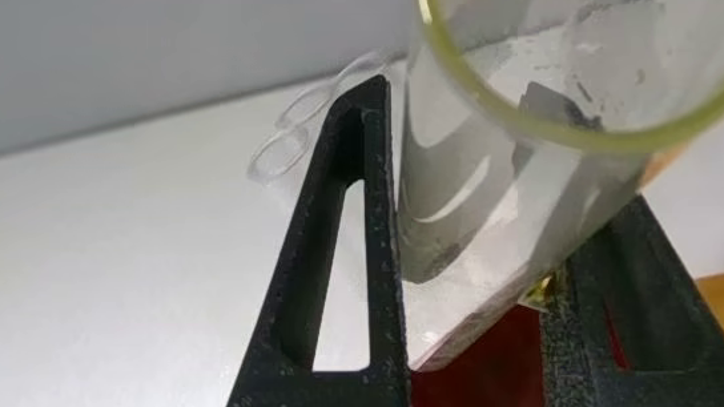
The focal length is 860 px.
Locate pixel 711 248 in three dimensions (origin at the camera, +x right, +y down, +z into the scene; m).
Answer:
(0.148, 0.018, 0.361)

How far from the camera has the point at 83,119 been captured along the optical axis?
48.7 cm

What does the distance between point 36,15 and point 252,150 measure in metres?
0.126

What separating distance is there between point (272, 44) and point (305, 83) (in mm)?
36

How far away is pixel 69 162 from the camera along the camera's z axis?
1.617 feet

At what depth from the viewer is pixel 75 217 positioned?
472 millimetres

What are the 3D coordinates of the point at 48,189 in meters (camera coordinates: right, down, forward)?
(-0.176, -0.009, 0.487)

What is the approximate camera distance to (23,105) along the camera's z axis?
1.556ft

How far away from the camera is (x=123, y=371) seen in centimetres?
41.8

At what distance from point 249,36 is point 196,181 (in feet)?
0.275

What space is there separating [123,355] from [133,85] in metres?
0.143

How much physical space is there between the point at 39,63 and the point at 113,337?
146 mm

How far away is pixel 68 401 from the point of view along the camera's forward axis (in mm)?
419

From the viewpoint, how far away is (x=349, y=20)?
429mm

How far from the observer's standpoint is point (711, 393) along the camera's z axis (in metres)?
0.079

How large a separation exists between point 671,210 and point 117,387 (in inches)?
10.52

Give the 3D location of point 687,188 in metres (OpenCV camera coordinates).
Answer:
(0.144, -0.007, 0.376)

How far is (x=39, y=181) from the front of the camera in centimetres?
49.3
